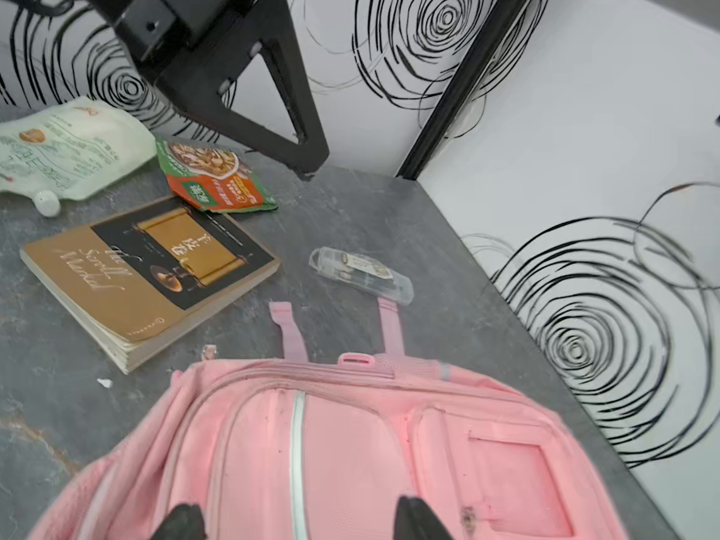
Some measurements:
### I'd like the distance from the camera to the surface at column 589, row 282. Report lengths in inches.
25.8 inches

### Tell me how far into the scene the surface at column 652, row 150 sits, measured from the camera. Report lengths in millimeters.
612 millimeters

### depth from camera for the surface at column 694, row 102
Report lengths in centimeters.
58.3 centimeters

